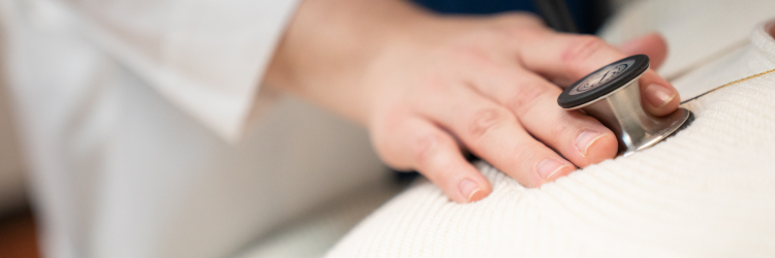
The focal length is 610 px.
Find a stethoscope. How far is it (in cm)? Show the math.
Pixel: (623, 104)
Edge pixels: (579, 79), (674, 133)
Apparent size = sqrt((674 - 579)^2 + (133 - 79)^2) = 109 px
True size ≈ 4.2 cm
Distance = focal length * true size / apparent size = 610 * 4.2 / 109 = 23.5 cm
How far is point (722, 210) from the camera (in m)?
0.192
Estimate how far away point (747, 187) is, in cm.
19.6
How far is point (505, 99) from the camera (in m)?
0.305
